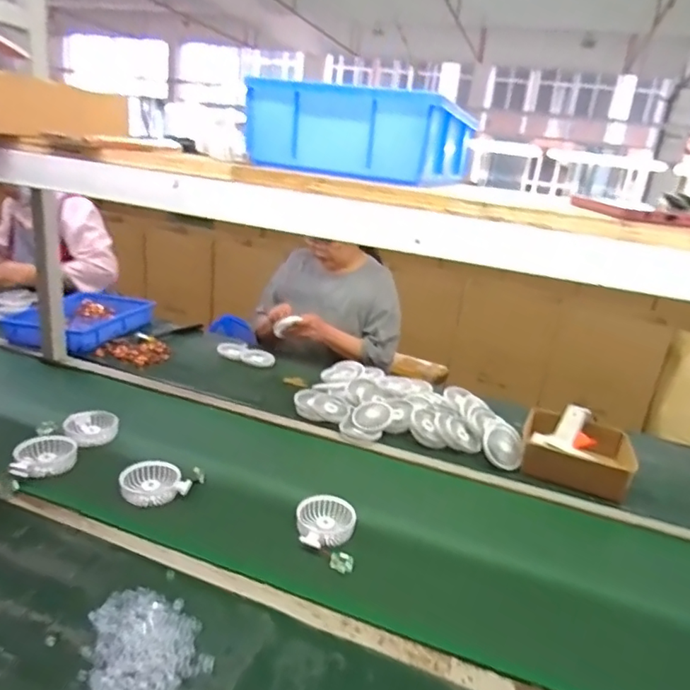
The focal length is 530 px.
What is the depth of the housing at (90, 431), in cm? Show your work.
Endpoints: (62, 430), (119, 422)
Actual size ≈ 10.8 cm
Size in pixels = √((119 − 62)² + (430 − 422)²) = 58 px
Depth = focal length × actual size ÷ size in pixels = 530 × 10.8 ÷ 58 = 98.7 cm
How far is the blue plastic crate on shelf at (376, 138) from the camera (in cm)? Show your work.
Endpoints: (246, 113), (476, 132)
Actual size ≈ 30.9 cm
Size in pixels = √((476 − 246)² + (132 − 113)²) = 231 px
Depth = focal length × actual size ÷ size in pixels = 530 × 30.9 ÷ 231 = 70.9 cm
